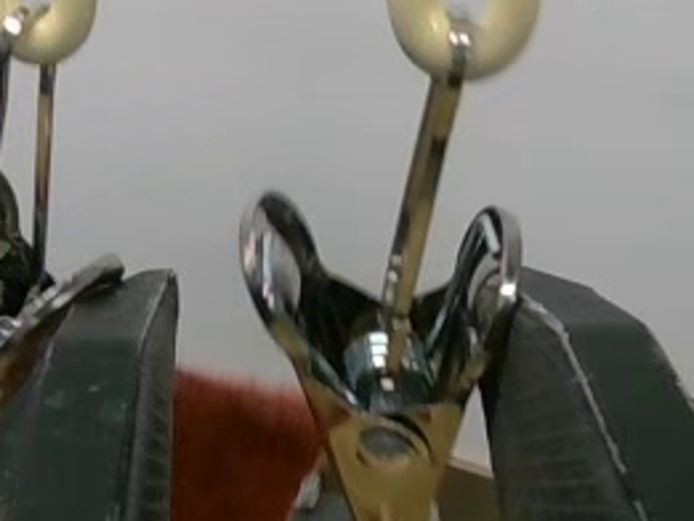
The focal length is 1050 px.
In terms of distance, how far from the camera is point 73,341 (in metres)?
0.080

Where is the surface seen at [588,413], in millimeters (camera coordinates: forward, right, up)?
(77, 17, -11)

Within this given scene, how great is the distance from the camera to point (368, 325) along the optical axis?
4.03 inches

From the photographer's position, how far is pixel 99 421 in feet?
0.235

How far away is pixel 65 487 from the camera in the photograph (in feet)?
0.218

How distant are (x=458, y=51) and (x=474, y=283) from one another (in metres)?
0.022

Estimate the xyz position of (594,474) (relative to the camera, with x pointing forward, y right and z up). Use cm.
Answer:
(7.5, 1.7, -1.5)

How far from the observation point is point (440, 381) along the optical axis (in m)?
0.098

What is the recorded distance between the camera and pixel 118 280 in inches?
3.87

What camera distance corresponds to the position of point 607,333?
0.275 ft

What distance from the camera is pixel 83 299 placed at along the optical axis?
0.093 m

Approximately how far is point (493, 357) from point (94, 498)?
44mm

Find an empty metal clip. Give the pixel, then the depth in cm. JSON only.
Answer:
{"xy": [378, 458], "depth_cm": 10.5}
